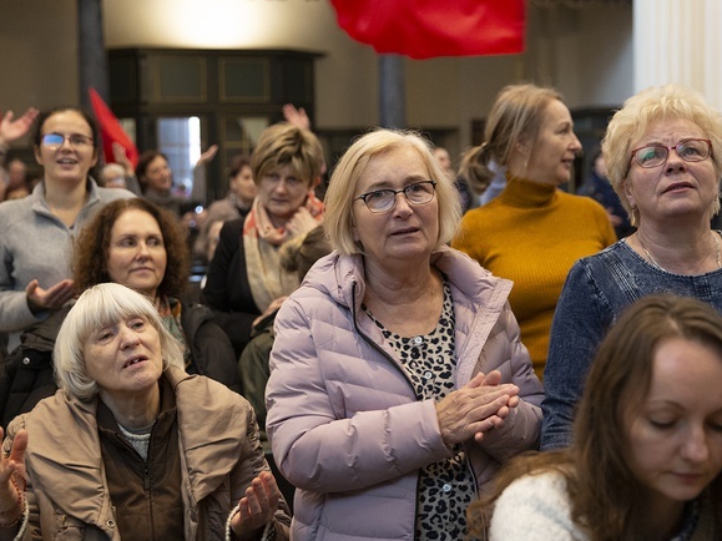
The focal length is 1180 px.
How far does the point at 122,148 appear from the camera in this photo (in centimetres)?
858

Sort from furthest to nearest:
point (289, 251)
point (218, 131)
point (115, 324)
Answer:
point (218, 131) > point (289, 251) > point (115, 324)

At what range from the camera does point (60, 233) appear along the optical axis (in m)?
4.31

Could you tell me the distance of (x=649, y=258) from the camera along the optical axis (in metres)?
2.58

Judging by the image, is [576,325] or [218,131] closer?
[576,325]

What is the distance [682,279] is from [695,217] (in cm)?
14

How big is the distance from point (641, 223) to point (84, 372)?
1.42 meters

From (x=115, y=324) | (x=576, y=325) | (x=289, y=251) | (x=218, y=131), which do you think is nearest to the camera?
(x=576, y=325)

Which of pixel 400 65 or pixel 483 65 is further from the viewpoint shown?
pixel 483 65

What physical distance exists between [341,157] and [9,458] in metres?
1.04

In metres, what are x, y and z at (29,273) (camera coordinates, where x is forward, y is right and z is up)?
(4.23, -1.19, -0.01)

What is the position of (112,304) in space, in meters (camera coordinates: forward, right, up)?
(3.01, -0.63, -0.09)

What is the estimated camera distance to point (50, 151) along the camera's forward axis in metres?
4.39

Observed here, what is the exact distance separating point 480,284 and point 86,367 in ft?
3.34

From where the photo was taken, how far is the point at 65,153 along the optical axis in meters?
4.37

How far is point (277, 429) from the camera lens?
8.48 feet

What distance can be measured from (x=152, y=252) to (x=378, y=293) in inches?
44.9

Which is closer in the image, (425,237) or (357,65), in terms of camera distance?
(425,237)

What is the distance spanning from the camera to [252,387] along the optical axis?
150 inches

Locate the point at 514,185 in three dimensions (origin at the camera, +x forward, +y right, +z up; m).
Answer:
(3.74, 0.49, 0.27)

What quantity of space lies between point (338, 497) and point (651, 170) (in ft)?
3.24

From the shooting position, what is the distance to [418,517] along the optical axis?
257 cm

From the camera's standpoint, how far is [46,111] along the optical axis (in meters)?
4.61
